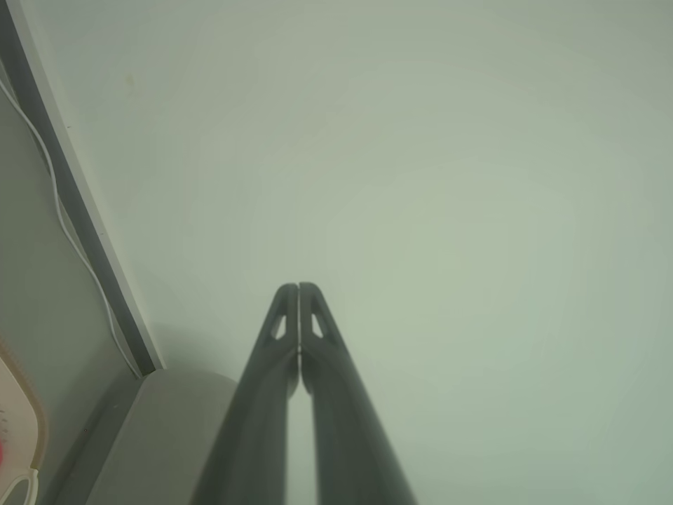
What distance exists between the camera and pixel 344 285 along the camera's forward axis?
2.534 ft

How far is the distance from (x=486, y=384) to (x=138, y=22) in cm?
109.3

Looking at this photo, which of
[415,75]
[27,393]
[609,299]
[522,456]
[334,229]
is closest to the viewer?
[27,393]

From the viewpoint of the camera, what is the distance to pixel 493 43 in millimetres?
566

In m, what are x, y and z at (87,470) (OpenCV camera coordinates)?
(-0.449, 0.395, 0.548)

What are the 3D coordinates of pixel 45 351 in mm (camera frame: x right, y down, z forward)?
(-537, 182, 567)

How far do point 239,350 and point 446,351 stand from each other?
53.0 centimetres

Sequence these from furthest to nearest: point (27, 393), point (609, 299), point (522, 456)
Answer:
point (522, 456)
point (609, 299)
point (27, 393)

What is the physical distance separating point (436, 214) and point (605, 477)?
1.185 metres

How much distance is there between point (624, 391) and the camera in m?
0.955

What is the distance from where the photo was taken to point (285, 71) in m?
0.560

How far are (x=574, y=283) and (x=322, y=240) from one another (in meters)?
0.574

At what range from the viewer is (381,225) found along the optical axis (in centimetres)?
70.8

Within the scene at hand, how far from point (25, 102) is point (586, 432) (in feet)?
5.200

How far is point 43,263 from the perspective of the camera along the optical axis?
578mm

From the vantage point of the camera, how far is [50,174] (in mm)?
602

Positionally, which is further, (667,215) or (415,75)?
(667,215)

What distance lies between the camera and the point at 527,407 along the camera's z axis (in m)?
0.982

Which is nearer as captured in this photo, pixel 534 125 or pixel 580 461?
pixel 534 125

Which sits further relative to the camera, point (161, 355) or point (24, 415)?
point (161, 355)

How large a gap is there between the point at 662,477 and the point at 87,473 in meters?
1.708

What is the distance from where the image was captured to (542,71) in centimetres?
59.0

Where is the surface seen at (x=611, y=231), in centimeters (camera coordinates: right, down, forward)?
(56.8, -4.2, 74.5)
